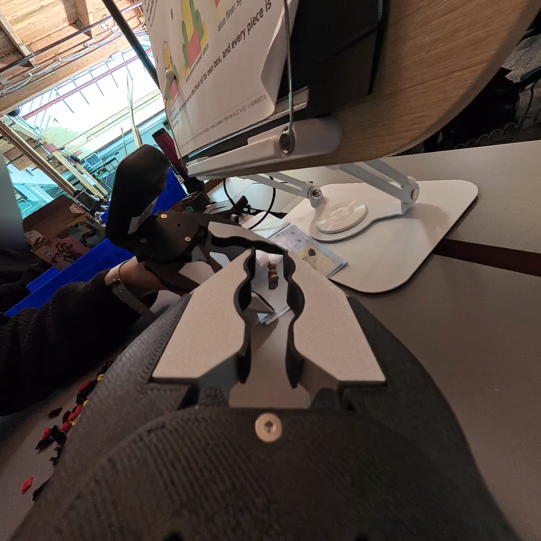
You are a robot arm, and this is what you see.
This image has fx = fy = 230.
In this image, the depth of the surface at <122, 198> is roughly 187 millimetres.
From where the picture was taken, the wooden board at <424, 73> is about 76 millimetres away.
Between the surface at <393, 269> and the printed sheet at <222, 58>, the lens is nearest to the printed sheet at <222, 58>.
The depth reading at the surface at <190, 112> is 221 millimetres.
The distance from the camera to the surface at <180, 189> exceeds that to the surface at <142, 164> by 656 millimetres.
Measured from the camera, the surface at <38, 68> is 4095 millimetres away.
